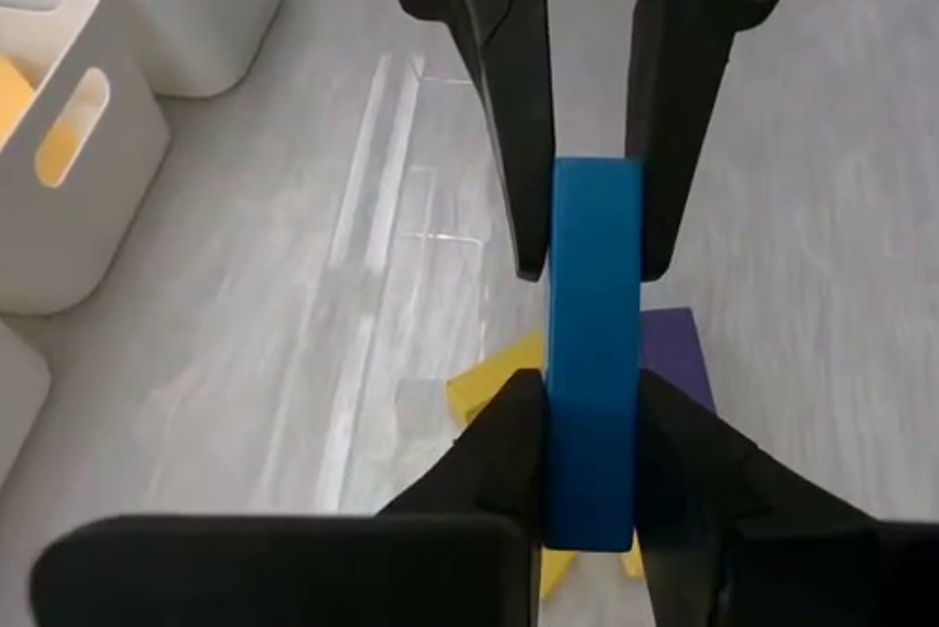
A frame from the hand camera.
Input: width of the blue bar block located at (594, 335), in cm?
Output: 1.4 centimeters
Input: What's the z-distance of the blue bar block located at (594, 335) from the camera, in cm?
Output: 9.2 centimeters
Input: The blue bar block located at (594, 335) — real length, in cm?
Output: 6.0 centimeters
